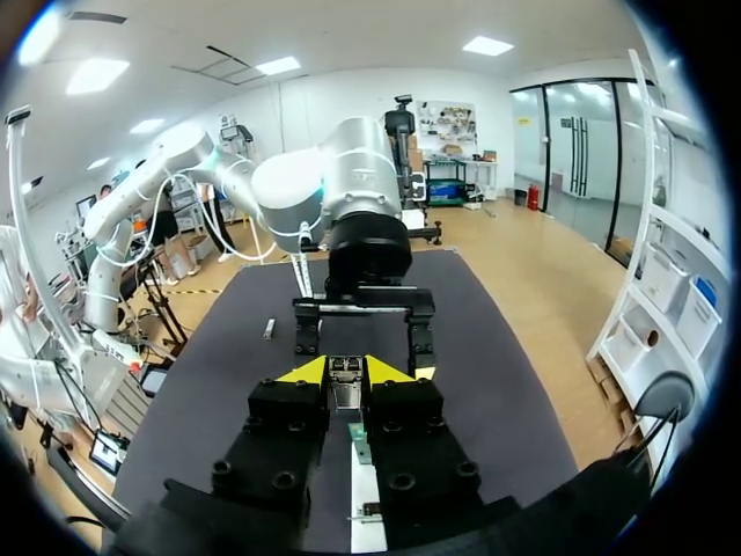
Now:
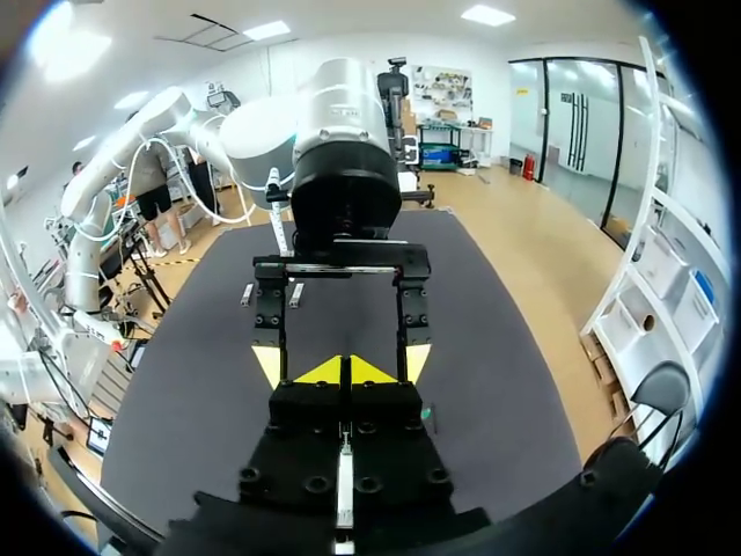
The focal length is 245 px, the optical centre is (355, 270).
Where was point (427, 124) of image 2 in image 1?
[434, 160]
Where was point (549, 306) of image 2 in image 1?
[555, 334]
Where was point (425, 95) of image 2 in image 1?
[431, 131]
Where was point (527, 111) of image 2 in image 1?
[529, 141]
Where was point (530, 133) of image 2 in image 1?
[533, 163]
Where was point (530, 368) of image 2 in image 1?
[527, 390]
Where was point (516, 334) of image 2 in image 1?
[515, 360]
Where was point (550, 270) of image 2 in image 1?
[555, 299]
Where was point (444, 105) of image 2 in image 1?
[449, 140]
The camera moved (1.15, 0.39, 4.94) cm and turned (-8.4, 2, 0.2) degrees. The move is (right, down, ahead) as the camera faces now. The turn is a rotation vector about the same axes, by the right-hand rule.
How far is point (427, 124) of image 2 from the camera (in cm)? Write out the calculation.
Same point in image 1: (434, 160)
Lens distortion: too large to triangulate
Depth by eye ≈ 324.3 cm
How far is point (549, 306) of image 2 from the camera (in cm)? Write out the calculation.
Same point in image 1: (555, 334)
Lens distortion: too large to triangulate
Depth by eye ≈ 117.4 cm
